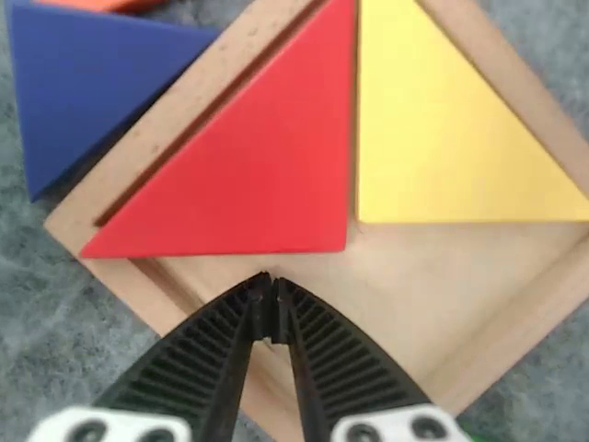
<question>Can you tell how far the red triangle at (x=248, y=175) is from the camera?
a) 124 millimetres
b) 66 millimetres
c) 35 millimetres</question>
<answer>a</answer>
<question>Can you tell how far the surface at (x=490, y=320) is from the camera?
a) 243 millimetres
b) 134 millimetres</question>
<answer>b</answer>
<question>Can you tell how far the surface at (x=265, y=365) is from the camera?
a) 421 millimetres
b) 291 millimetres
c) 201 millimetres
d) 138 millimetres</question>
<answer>d</answer>
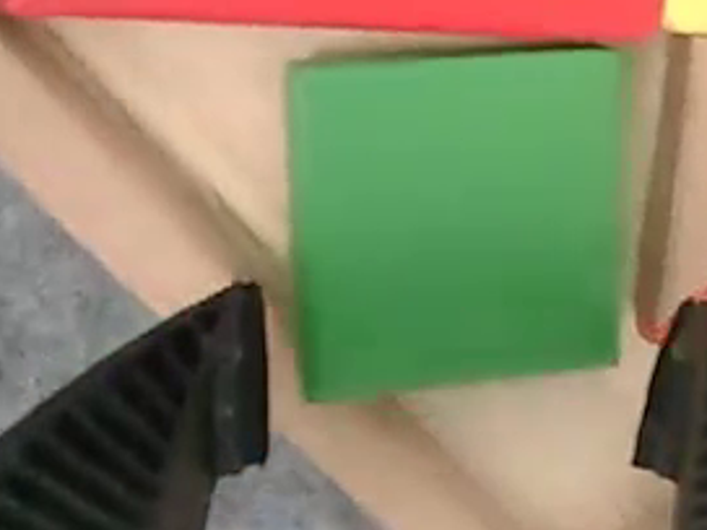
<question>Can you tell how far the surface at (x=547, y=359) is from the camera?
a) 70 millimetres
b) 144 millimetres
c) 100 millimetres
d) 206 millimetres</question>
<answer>b</answer>
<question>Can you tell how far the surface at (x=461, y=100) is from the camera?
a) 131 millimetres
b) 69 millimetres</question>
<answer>a</answer>
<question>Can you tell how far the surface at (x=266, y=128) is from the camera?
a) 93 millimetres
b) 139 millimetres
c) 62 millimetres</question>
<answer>b</answer>
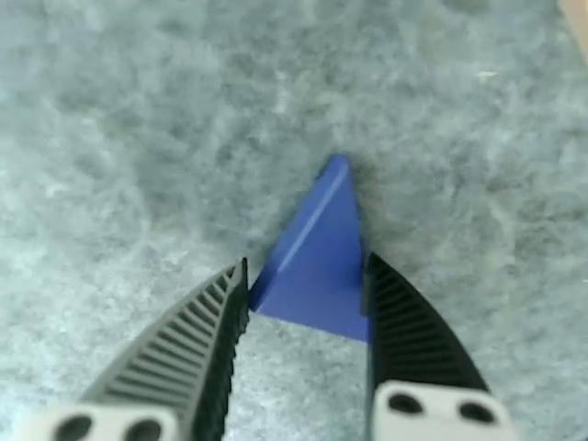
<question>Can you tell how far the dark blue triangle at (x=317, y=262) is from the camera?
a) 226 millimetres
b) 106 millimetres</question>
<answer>b</answer>
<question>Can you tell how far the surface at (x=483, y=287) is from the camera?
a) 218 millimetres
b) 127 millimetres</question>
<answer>b</answer>
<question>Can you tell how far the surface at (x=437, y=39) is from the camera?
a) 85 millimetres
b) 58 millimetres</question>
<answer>a</answer>
